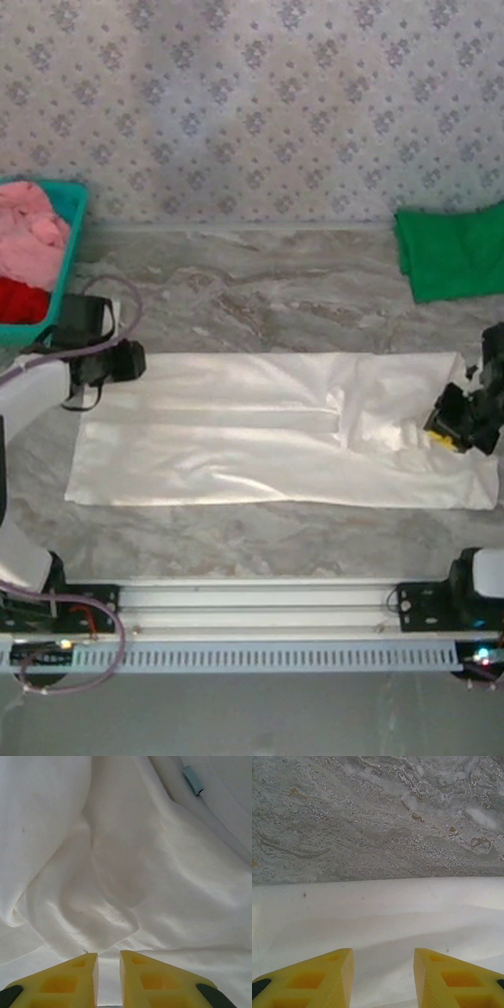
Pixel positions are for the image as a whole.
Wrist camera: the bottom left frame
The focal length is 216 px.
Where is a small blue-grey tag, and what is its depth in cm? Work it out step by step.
Position in the image: (193, 780)
Opposite edges: (185, 766), (200, 792)
Size in pixels = √((200 - 185)² + (792 - 766)²) = 30 px
True size ≈ 1.5 cm
Distance from the camera = focal length · true size / size in pixels = 216 · 1.5 / 30 = 10.8 cm
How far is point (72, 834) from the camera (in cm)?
13.5
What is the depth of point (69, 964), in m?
0.08
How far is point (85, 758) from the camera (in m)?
0.11
